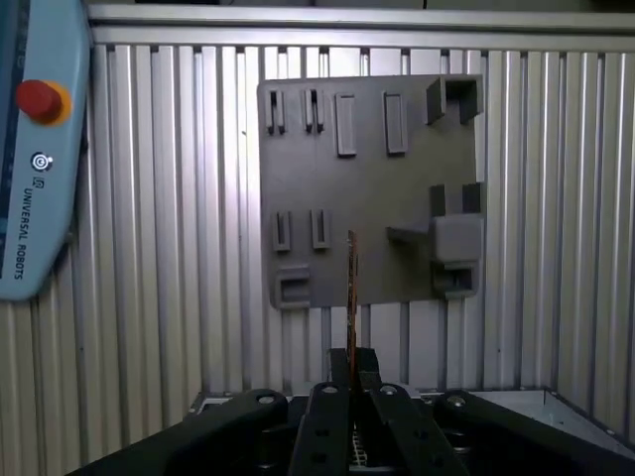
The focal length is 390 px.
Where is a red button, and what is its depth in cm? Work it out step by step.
Location: (38, 99)
Edges: (27, 114), (49, 86)
Size in pixels = √((49 - 27)² + (114 - 86)²) = 36 px
True size ≈ 2.8 cm
Depth = focal length · true size / size in pixels = 390 · 2.8 / 36 = 30.3 cm
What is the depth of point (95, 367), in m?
0.373
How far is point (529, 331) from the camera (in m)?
0.396
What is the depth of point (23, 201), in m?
0.330
